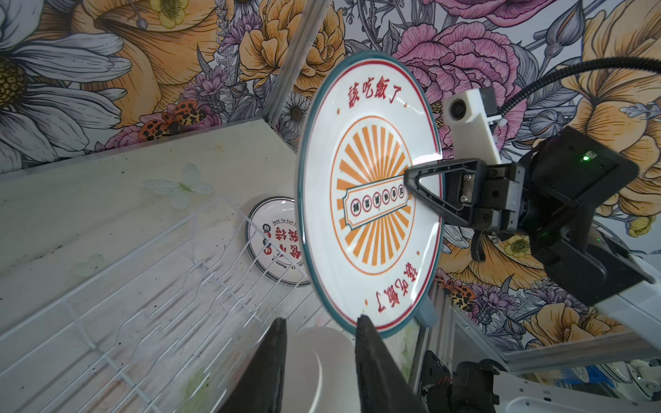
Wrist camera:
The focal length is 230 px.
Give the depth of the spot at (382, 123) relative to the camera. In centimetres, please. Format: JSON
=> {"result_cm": 19.3}
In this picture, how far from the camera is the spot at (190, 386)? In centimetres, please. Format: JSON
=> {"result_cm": 31.2}
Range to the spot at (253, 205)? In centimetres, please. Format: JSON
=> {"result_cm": 52.7}
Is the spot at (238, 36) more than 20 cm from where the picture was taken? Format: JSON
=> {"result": true}
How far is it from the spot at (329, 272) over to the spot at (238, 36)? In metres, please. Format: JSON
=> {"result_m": 0.537}
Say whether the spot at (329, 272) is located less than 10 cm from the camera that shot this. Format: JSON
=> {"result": false}
